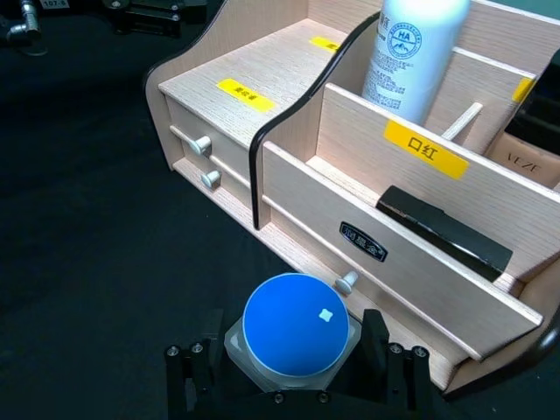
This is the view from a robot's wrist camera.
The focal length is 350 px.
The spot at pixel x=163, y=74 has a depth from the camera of 26 cm.
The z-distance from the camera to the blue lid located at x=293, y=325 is 17 cm.
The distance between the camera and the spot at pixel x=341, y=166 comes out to 25 cm.
